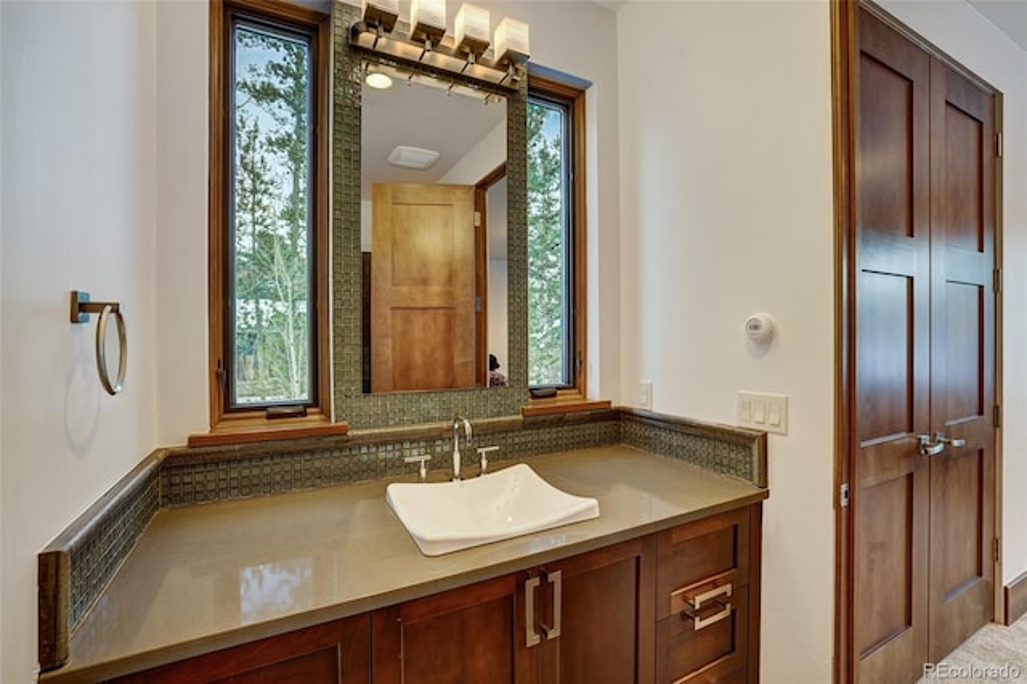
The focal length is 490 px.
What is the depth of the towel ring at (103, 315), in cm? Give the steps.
Endpoints: (72, 290), (121, 391)
Actual span ≈ 19.6 cm
Span in the image = √((121 - 72)² + (391 - 290)²) = 112 px
Distance = focal length × actual span / span in the image = 490 × 19.6 / 112 = 85.8 cm
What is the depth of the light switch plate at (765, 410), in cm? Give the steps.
Endpoints: (736, 413), (788, 413)
Actual span ≈ 15.9 cm
Span in the image = 788 - 736 = 52 px
Distance = focal length × actual span / span in the image = 490 × 15.9 / 52 = 149.8 cm
